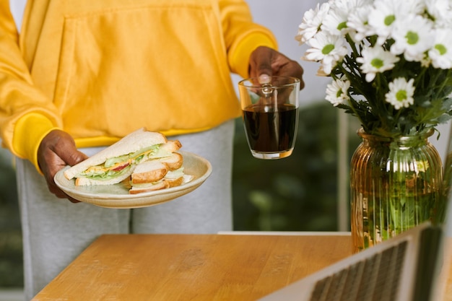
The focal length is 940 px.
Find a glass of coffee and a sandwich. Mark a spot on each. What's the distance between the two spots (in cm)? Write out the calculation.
Glass of coffee: at (270, 115), depth ≈ 132.3 cm
Sandwich: at (122, 159), depth ≈ 136.4 cm
Difference across the image ≈ 22.1 cm
Depth difference = 136.4 - 132.3 = 4.1 cm
Distance = sqrt(difference across the image^2 + depth difference^2) = sqrt(22.1^2 + 4.1^2) = 22.5 cm
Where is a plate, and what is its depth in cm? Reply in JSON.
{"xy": [136, 199], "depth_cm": 124.3}
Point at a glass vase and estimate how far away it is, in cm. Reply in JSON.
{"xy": [392, 186], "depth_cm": 116.1}
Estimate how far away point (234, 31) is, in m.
1.66
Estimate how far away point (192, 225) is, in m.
1.66
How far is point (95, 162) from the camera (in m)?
1.35
